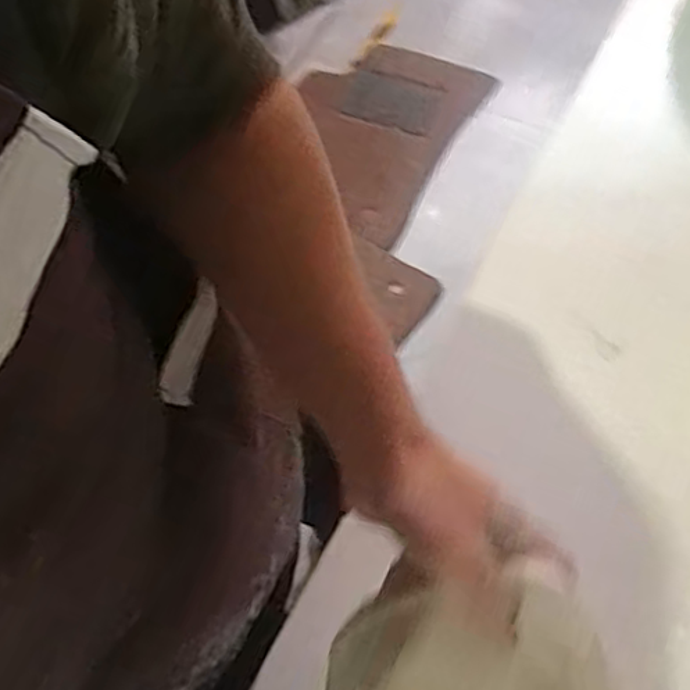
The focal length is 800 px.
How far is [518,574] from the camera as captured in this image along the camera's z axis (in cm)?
42.2

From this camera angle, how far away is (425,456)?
1.358 ft

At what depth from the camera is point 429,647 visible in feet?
1.43

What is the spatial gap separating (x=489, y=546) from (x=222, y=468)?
155 mm

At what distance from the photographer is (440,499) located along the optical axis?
0.41 m

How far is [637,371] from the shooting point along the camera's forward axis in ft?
2.14

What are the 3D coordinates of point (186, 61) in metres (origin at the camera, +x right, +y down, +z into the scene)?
(-0.061, -0.118, 0.356)

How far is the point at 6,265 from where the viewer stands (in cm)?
20.6

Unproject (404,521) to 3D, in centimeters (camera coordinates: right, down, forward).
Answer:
(3.4, 9.0, 41.1)

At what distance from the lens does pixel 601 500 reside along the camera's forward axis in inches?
24.46

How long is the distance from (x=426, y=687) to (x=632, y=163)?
1.889 ft

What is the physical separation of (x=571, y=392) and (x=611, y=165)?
0.28 m

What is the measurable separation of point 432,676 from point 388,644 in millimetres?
31

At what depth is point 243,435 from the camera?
47.5 centimetres

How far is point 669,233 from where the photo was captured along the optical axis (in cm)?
72.2

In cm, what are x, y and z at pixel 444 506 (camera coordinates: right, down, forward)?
(5.4, 8.2, 40.5)
